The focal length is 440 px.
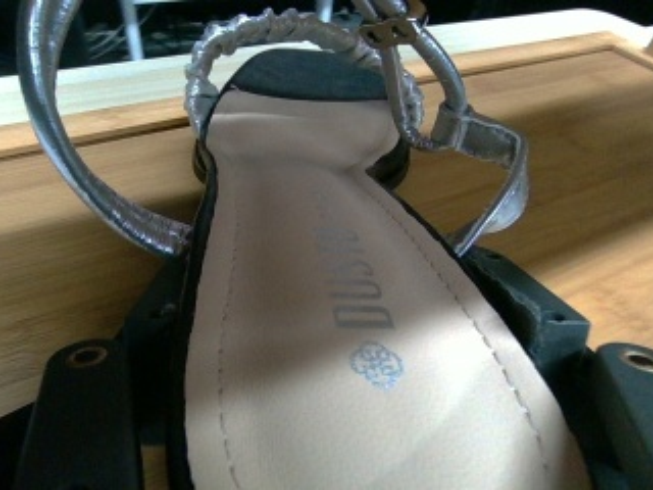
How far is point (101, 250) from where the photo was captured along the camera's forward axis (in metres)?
0.15

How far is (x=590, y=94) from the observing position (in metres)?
0.28

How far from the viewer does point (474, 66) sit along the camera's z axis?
28.5 centimetres

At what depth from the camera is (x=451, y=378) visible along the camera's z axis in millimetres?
69

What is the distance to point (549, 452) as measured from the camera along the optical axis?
2.47 inches

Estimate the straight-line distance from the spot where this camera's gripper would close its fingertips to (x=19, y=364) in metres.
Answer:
0.09

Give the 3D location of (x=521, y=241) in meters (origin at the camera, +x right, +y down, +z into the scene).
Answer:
(0.077, -0.001, 0.182)

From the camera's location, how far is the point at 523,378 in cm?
7.1

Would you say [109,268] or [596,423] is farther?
[109,268]

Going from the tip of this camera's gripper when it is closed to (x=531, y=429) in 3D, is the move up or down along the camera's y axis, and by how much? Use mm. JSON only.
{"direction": "down", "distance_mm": 19}

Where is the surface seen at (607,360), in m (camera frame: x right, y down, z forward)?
(0.043, 0.018, 0.071)

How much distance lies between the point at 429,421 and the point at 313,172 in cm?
7.9

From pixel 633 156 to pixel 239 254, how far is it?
0.23 metres

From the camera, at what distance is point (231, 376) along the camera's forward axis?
0.213 ft

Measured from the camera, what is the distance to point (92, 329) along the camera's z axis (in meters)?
0.13

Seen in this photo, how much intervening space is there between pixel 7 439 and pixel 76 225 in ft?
0.36

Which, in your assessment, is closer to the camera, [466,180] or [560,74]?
[466,180]

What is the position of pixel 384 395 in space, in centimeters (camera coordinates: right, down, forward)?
(0.8, 2.2, 6.6)

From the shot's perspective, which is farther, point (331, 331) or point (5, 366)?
point (5, 366)

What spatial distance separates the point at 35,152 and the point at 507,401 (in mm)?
199

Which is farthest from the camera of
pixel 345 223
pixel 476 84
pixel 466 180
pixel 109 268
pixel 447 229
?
pixel 476 84

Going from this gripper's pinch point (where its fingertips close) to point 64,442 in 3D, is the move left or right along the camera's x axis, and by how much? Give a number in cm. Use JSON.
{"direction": "left", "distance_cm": 3.3}

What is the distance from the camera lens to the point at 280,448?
5.8 cm

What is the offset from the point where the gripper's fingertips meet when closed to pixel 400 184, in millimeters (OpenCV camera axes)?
(31, -34, 85)

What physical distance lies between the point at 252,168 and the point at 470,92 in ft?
0.61

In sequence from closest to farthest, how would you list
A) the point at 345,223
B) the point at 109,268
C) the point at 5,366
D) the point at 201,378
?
the point at 201,378 → the point at 345,223 → the point at 5,366 → the point at 109,268
